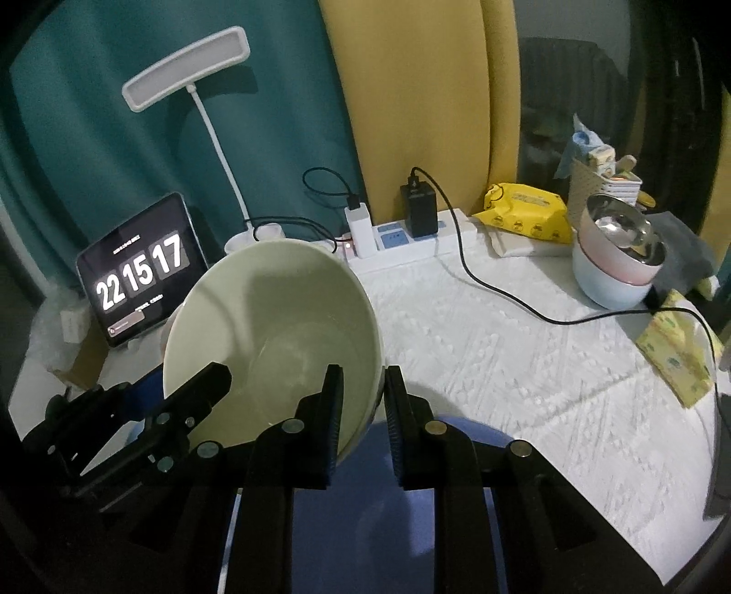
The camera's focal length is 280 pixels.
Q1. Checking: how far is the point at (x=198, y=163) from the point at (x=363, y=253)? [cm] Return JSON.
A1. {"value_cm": 27.6}

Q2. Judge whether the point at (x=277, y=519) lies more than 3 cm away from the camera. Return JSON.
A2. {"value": true}

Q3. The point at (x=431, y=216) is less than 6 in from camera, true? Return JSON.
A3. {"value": false}

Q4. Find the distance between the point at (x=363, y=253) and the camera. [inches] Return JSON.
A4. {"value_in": 14.2}

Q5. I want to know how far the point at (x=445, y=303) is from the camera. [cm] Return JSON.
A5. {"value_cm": 31.7}

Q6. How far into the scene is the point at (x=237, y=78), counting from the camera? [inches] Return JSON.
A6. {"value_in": 9.5}

